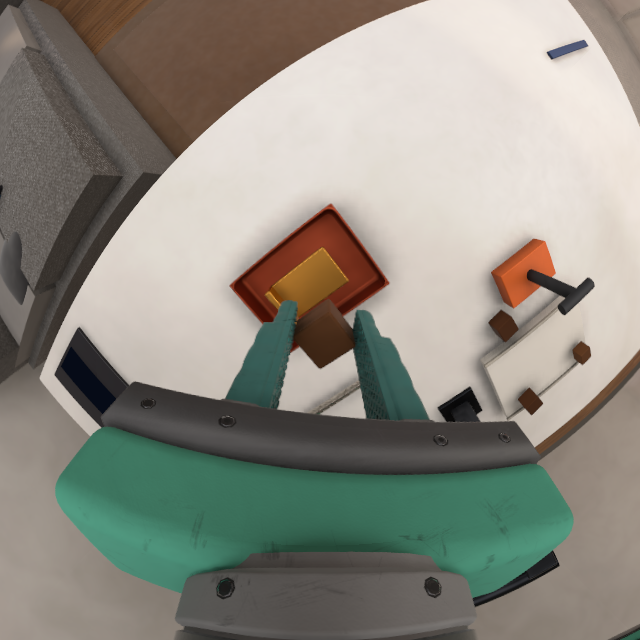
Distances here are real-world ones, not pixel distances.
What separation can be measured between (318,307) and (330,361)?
0.038 meters

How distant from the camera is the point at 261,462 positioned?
0.060 m

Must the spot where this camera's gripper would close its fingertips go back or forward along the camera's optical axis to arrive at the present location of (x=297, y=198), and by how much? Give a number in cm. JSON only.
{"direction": "forward", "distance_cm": 13.3}

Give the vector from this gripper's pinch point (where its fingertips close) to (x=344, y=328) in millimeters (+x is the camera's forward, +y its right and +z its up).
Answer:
(-26, 12, -5)

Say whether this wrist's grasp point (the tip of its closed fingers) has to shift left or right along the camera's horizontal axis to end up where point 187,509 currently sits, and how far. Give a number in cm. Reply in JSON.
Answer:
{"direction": "left", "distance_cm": 2.9}

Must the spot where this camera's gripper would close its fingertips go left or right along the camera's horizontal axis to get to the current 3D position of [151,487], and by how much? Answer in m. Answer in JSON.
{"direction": "left", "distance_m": 0.038}

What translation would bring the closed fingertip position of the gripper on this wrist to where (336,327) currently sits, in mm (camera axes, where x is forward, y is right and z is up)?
(-31, 7, -4)

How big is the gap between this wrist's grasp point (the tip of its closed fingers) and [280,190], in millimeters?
216

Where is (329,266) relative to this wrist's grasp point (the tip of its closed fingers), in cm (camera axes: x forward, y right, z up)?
(12.0, 0.7, 6.2)

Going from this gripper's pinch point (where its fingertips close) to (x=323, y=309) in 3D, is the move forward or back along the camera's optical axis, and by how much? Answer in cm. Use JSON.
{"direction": "back", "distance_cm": 2.3}

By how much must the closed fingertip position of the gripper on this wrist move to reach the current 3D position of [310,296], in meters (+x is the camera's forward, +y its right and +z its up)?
(0.134, -0.015, 0.029)

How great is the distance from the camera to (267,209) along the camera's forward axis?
34.7 centimetres

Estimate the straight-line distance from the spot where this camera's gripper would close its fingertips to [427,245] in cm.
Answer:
23.1

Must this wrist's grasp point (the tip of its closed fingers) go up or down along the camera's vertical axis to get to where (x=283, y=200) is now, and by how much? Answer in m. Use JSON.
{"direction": "up", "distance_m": 0.153}

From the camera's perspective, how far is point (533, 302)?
38.6cm

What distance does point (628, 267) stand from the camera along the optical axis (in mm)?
349

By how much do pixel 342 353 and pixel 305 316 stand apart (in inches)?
1.49

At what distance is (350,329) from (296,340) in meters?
0.041

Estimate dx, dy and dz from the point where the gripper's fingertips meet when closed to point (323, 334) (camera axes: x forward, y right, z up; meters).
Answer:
(-0.029, -0.001, -0.009)

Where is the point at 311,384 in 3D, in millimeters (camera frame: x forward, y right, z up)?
(444, -13, -101)
